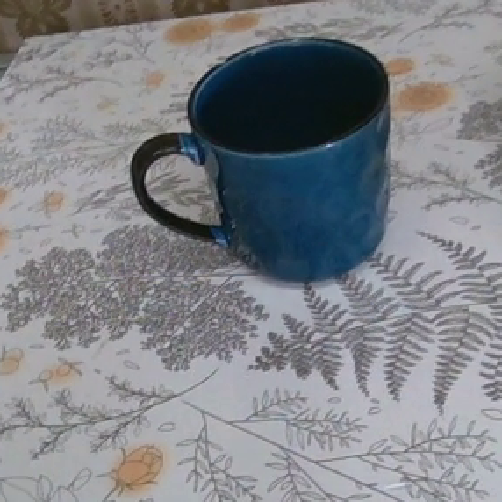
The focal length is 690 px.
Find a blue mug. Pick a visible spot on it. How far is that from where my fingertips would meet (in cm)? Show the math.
Where the fingertips would meet: pixel (249, 493), depth ≈ 9.4 cm
Blue mug: pixel (292, 155), depth ≈ 26.7 cm
Forward = object depth - fingertip depth = 26.7 - 9.4 = 17.3 cm
Right of the fingertips ≈ 2.0 cm
Down from the fingertips ≈ -6.9 cm
Straight-line distance = √(forward² + right² + down²) = √(17.3² + 2.0² + (-6.9)²) = 18.7 cm
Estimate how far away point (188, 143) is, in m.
0.299
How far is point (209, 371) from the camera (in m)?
0.308
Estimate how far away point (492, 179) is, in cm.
36.1
